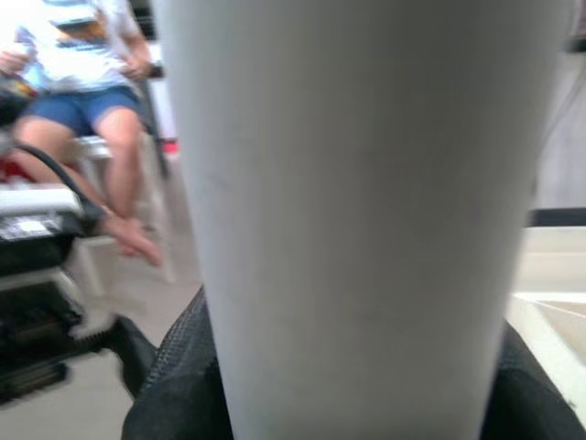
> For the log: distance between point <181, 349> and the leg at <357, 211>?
4.0 centimetres
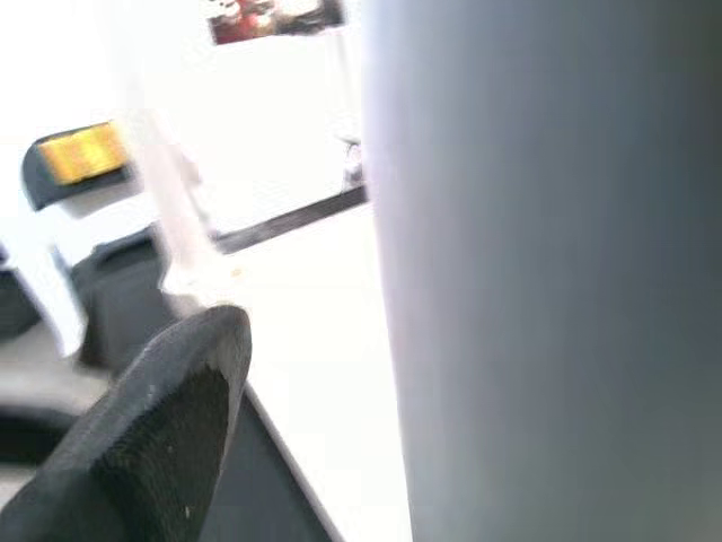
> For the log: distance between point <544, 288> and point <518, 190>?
1.4 centimetres
